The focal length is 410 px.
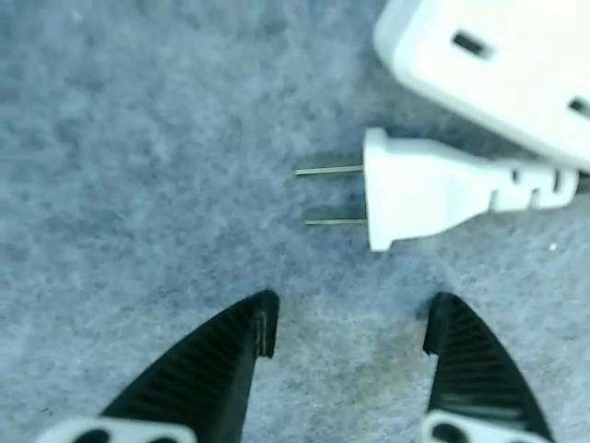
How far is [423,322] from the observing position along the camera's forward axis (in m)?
0.133

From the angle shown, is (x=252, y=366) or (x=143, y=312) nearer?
(x=252, y=366)

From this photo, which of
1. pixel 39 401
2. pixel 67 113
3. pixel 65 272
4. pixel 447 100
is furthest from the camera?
pixel 39 401

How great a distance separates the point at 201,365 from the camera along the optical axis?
0.298 feet

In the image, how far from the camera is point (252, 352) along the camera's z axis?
0.105 m

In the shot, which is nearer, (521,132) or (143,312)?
(521,132)

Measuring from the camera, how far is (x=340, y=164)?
0.324ft

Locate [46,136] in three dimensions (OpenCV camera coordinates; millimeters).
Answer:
(-60, -20, 96)

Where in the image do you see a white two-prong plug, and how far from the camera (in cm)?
(433, 189), 8.9 cm

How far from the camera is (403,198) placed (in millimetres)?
90

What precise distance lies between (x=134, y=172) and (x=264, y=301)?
0.159 ft

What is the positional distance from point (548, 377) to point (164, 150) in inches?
5.81

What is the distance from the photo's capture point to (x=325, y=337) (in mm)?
135

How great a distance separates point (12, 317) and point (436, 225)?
127mm

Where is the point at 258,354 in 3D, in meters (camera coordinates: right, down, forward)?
(-0.013, 0.035, 0.111)

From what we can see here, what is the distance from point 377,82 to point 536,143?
0.113ft

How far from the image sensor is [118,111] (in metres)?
0.094

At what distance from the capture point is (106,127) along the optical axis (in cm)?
9.6
